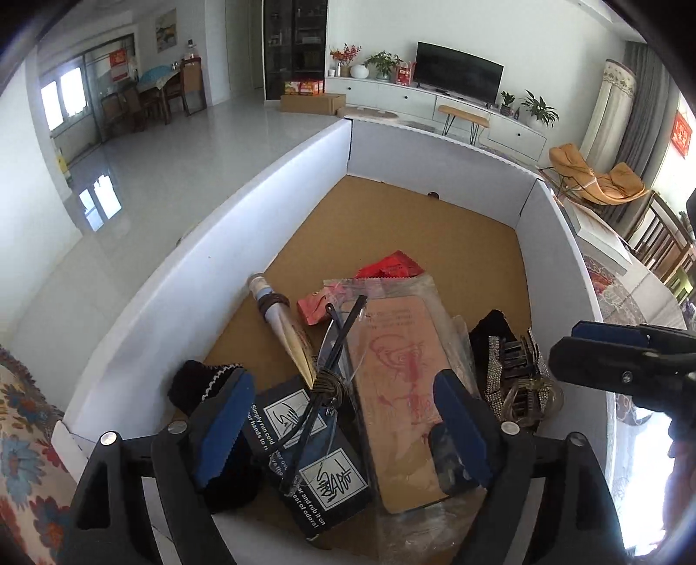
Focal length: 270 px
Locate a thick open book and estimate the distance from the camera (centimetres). Not in view
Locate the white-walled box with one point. (x=279, y=174)
